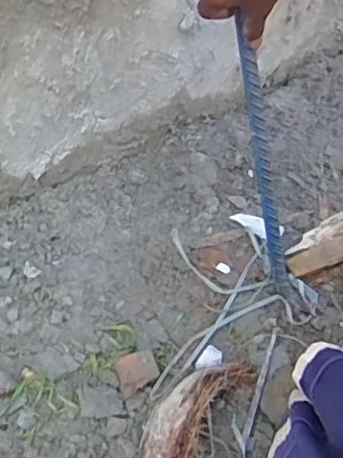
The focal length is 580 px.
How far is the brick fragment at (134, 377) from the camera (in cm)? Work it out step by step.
Endpoints: (118, 380), (157, 363)
Actual size ≈ 5.1 cm
Apparent size = √((157 - 118)² + (380 - 363)²) = 43 px
Distance = focal length · actual size / apparent size = 580 · 5.1 / 43 = 68.8 cm
